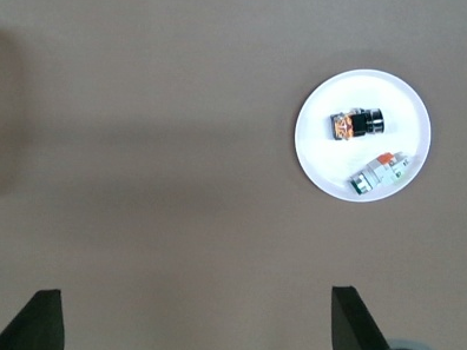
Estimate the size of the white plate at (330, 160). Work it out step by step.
Actual size ~ 18.4 cm
Edges: (295, 136), (429, 136)
Size in pixels = 429 - 295 = 134 px
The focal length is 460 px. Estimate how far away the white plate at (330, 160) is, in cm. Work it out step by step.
Depth = focal length * actual size / size in pixels = 460 * 18.4 / 134 = 63.2 cm
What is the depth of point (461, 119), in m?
0.63
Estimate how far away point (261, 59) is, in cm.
64.1
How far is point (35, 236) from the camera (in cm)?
70.2
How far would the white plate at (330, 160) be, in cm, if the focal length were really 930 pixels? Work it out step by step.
Depth = focal length * actual size / size in pixels = 930 * 18.4 / 134 = 127.7 cm
